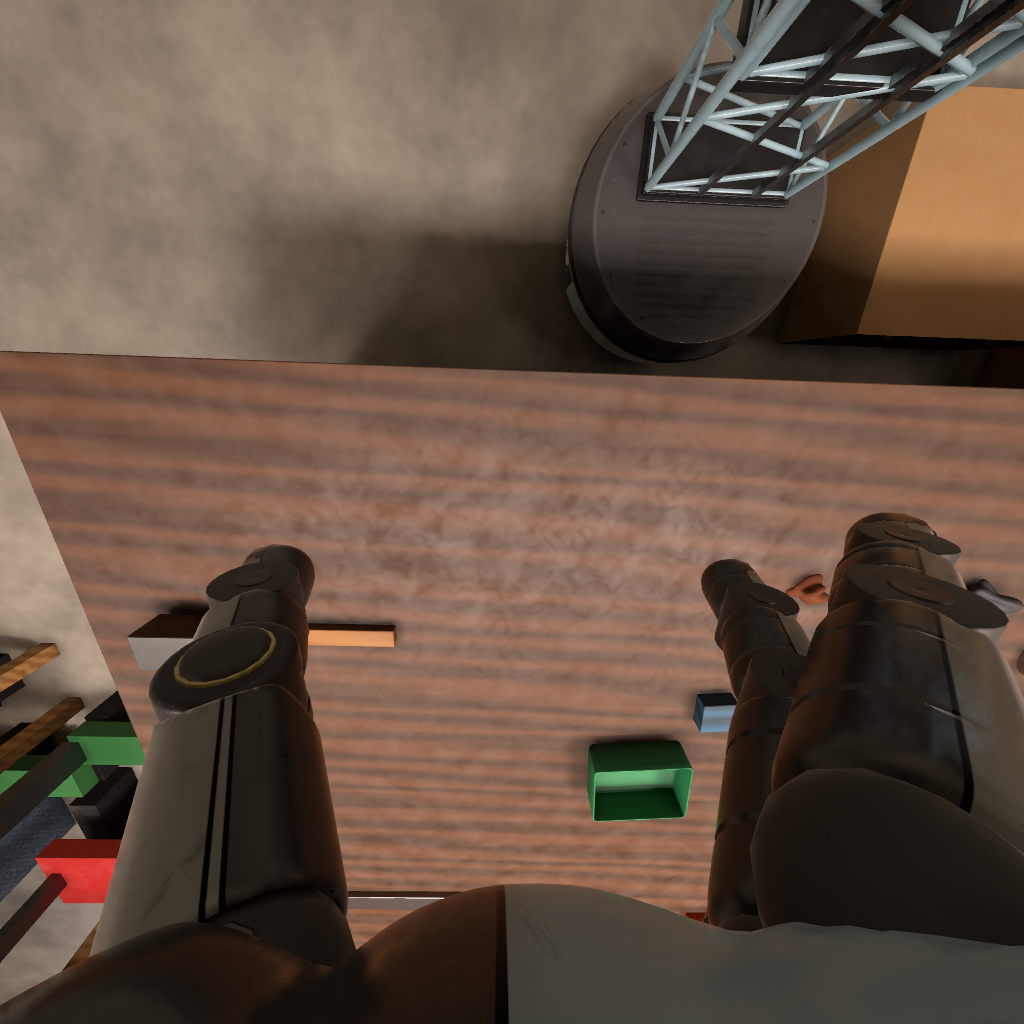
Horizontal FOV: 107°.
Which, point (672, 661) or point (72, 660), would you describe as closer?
point (672, 661)

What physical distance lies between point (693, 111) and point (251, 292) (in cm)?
126.3

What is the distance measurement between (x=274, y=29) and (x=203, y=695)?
1650 mm

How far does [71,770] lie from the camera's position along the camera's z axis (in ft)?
4.873

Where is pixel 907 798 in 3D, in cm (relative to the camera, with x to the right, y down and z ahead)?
(3.9, 2.8, 3.7)

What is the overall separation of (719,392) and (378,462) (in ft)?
1.494

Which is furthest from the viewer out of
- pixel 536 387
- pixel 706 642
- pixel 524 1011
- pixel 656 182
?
pixel 656 182

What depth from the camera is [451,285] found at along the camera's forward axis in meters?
1.169

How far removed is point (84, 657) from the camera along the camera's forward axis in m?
1.636

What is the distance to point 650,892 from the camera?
85.7cm

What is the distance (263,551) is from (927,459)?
76.8 cm

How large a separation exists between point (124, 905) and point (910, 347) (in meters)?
1.866

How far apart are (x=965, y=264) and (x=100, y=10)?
7.339 ft

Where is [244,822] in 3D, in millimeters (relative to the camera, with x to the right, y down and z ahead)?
(-40, 47, 57)

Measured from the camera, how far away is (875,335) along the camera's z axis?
96.5 cm

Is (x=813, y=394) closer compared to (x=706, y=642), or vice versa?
(x=813, y=394)

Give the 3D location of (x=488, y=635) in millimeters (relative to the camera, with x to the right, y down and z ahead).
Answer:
(-38, 199, 607)

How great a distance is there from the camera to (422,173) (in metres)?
1.072

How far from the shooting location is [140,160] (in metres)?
1.054

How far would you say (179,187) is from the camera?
107.6cm

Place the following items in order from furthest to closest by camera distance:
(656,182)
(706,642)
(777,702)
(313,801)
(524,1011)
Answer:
1. (656,182)
2. (706,642)
3. (777,702)
4. (313,801)
5. (524,1011)

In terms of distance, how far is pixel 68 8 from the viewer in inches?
37.35

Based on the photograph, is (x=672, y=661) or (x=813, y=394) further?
(x=672, y=661)
